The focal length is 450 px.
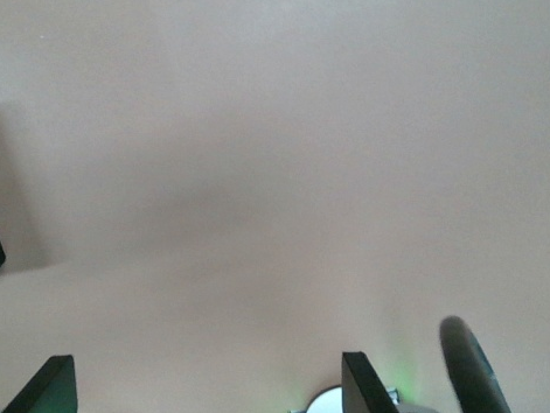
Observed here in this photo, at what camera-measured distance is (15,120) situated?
60.7 cm

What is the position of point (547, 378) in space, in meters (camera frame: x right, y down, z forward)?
(0.448, 0.285, 0.787)

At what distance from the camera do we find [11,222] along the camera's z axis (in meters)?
0.66

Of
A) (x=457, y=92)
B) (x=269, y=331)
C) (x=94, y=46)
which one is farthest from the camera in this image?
(x=269, y=331)

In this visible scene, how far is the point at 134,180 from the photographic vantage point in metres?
0.64

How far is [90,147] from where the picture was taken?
0.62 meters

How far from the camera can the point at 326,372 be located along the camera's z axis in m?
0.77

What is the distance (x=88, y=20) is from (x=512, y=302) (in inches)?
29.50

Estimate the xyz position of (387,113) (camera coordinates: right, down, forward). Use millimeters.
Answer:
(152, -127, 629)

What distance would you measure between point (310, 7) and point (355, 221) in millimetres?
304

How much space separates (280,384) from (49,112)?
22.30 inches

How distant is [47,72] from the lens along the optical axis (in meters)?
0.59

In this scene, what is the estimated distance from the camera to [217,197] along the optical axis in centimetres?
65.8

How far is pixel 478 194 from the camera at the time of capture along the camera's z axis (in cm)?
67.4

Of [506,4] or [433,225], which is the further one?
[433,225]

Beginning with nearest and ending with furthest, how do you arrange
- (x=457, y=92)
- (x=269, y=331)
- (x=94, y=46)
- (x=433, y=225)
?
(x=94, y=46), (x=457, y=92), (x=433, y=225), (x=269, y=331)

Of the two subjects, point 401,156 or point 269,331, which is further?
point 269,331

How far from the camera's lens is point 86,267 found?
68.8 centimetres

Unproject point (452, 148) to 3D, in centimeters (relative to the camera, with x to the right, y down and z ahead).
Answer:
(24.7, -8.1, 65.0)

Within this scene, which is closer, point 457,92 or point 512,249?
point 457,92

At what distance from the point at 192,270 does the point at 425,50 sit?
455 mm

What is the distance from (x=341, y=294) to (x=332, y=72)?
33.7 centimetres

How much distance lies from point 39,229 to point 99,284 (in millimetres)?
126
